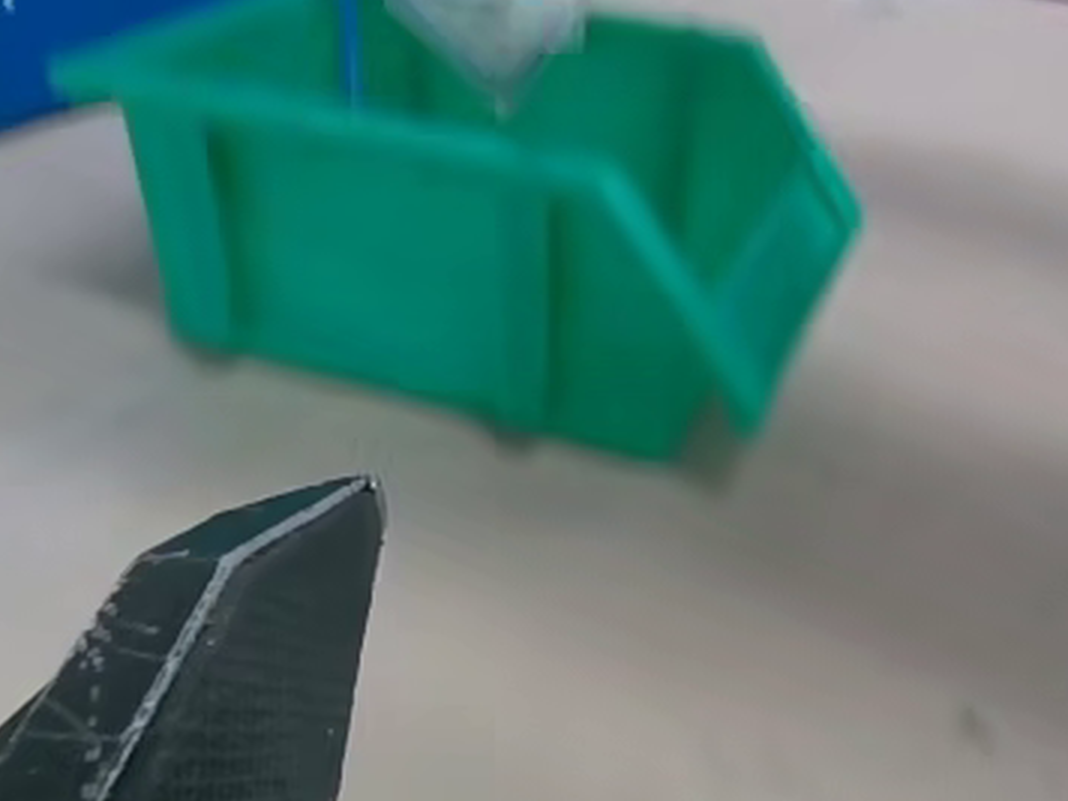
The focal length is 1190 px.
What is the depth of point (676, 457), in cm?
28.5
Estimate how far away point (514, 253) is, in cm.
26.2
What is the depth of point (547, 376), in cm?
28.0
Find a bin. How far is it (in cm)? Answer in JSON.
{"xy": [598, 259], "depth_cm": 25.5}
